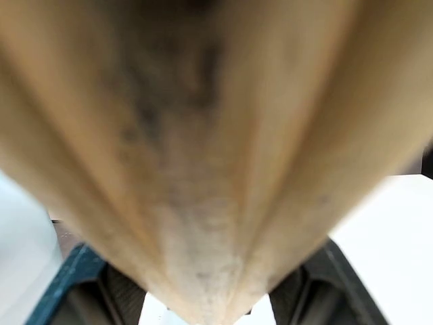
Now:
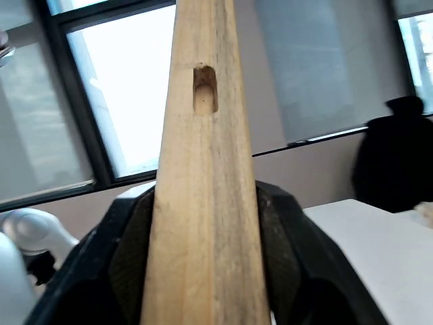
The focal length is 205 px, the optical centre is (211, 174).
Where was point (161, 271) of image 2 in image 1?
moved
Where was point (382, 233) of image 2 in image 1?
out of view
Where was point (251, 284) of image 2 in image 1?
moved
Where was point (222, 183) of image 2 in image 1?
moved
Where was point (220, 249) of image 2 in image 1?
moved
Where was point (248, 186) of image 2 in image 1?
moved
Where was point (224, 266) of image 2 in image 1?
moved
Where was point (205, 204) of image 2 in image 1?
moved
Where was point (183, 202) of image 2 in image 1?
moved
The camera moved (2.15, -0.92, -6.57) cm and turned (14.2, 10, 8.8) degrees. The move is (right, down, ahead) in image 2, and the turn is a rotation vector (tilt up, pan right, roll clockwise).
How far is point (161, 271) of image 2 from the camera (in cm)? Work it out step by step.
Match in image 1: it moved, so can't triangulate
Depth by eye ≈ 6.8 cm
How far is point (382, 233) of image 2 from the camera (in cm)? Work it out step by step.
Match in image 1: out of view, so can't triangulate
Depth by eye ≈ 57.4 cm
